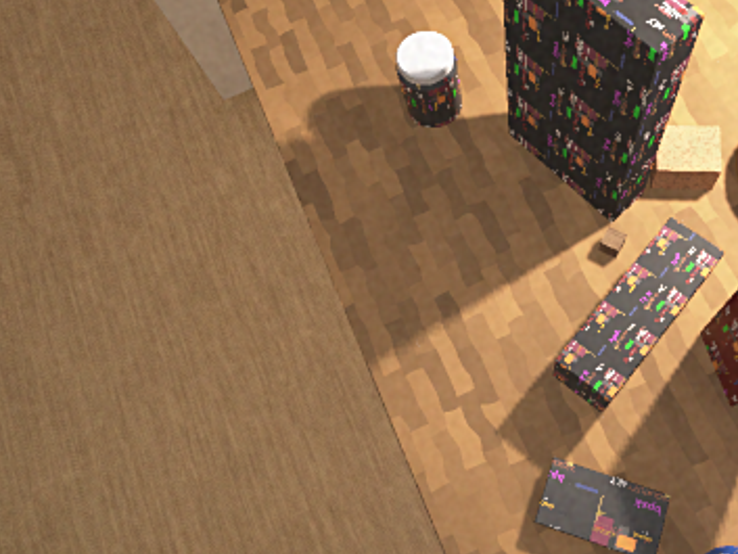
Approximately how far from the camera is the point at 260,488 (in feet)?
4.77

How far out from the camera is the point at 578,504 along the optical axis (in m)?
0.64

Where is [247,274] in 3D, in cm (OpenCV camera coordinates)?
(-28.3, -0.1, 165.1)

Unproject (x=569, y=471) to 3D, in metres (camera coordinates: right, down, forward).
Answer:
(0.204, 0.200, 0.651)

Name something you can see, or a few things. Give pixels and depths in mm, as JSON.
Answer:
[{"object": "box", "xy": [636, 314], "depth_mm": 647}]

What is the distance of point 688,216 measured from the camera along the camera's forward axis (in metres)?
0.75

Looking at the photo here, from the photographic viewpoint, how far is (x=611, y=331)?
2.121 ft

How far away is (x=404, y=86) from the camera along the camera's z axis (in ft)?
2.64

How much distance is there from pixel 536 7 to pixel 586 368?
0.34 m

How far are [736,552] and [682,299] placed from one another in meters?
0.25

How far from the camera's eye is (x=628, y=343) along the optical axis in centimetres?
63.8

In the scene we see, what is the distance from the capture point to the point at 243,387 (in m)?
1.55

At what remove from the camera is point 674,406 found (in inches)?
26.46
